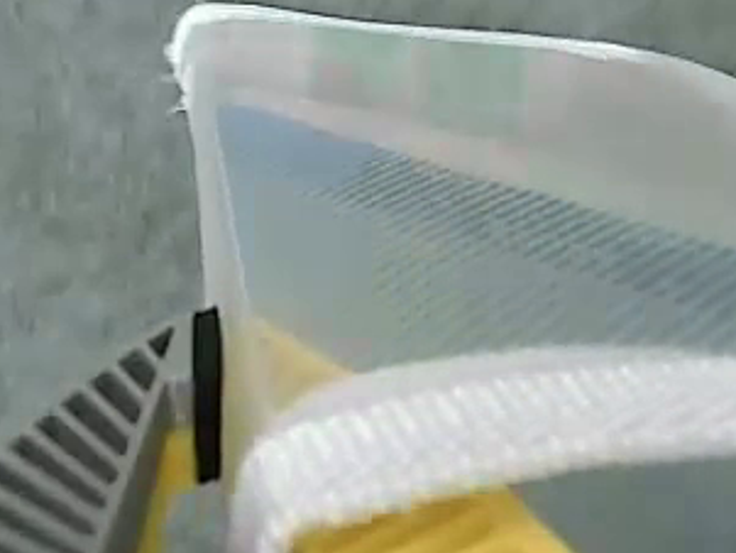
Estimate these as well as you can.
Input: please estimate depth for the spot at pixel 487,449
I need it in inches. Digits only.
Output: 4
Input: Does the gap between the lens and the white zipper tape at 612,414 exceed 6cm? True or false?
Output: true
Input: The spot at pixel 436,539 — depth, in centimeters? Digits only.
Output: 9
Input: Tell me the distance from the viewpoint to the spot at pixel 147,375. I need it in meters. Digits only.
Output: 0.12
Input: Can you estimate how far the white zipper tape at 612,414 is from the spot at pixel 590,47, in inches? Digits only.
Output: 8
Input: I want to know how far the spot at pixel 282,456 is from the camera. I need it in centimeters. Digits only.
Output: 10
